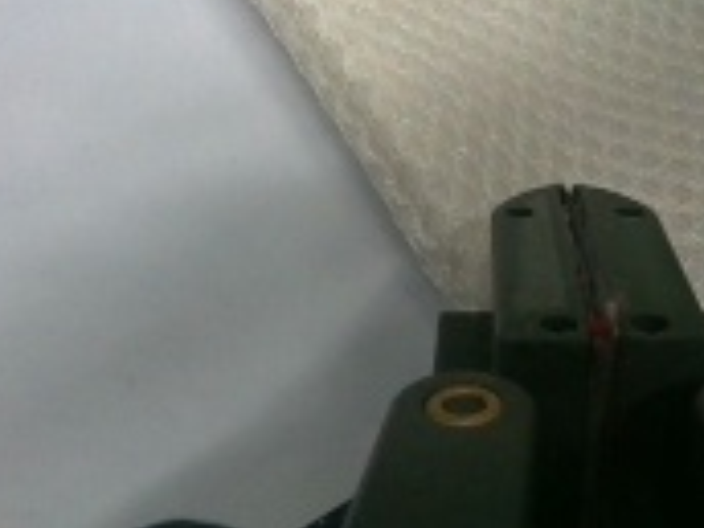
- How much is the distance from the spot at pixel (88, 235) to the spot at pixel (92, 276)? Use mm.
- 6 millimeters
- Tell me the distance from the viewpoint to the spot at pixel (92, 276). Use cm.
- 11.5 centimeters
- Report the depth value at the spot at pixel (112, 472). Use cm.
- 10.6 centimeters
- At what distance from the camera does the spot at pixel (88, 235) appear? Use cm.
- 11.7 centimeters
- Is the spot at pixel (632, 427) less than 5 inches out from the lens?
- yes
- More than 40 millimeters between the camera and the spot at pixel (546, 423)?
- yes
